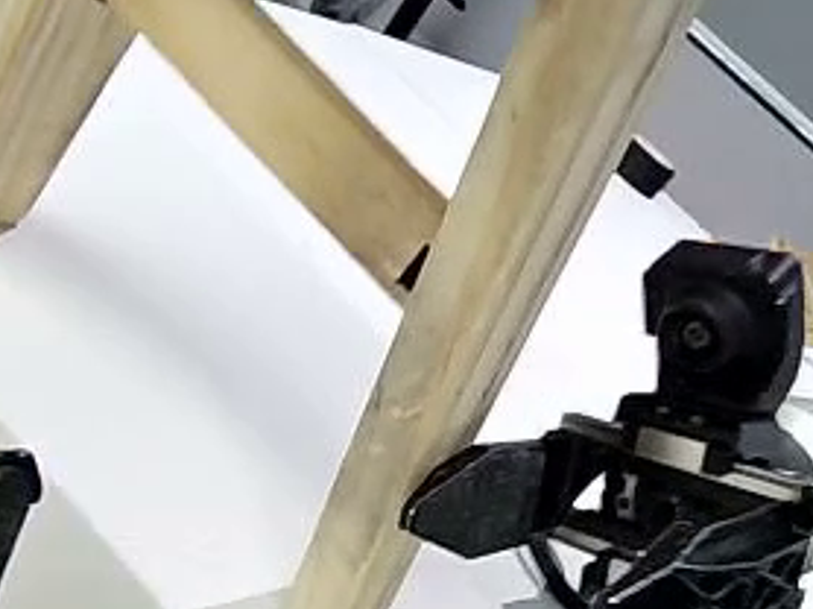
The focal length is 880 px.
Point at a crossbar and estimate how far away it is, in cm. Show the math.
Position in the image: (270, 83)
Opposite edges: (236, 137), (311, 63)
Size in the image = sqrt((311 - 236)**2 + (137 - 63)**2) = 105 px
True size ~ 2.9 cm
Depth = focal length * true size / size in the image = 880 * 2.9 / 105 = 24.3 cm
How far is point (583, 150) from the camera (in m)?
0.194
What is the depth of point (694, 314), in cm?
27.0
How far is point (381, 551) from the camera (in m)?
0.234
